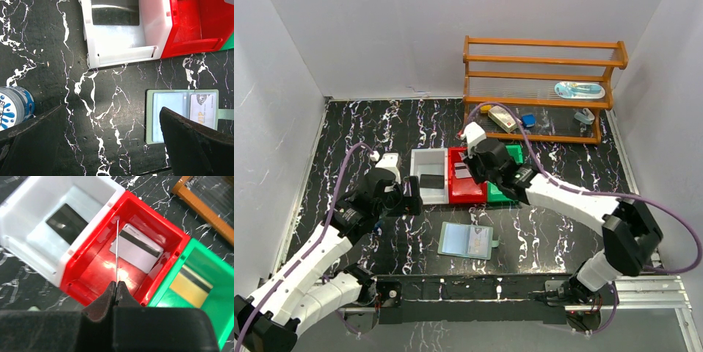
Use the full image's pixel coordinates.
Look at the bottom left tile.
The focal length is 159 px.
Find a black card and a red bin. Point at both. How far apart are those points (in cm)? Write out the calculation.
Black card: at (67, 221), depth ≈ 29.5 cm
Red bin: at (90, 275), depth ≈ 28.9 cm
Offset across the image ≈ 10.9 cm
Depth offset = 29.5 - 28.9 = 0.6 cm
Straight-line distance = √(offset across the image² + depth offset²) = √(10.9² + 0.6²) = 10.9 cm
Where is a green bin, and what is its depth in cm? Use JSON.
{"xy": [233, 293], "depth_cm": 24.9}
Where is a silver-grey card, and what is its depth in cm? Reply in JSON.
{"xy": [136, 247], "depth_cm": 29.9}
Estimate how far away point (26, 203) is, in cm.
23.4
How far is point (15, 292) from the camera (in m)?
0.277
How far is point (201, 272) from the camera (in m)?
0.287
